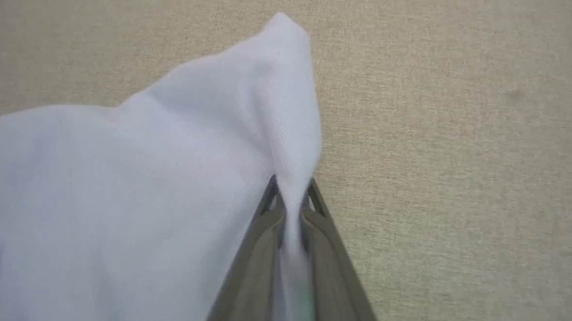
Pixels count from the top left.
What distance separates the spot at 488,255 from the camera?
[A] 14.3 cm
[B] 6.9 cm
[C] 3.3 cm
A
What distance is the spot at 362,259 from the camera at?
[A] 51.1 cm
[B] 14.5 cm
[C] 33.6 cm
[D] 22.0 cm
B
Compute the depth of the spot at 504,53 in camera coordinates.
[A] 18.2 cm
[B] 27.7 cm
A
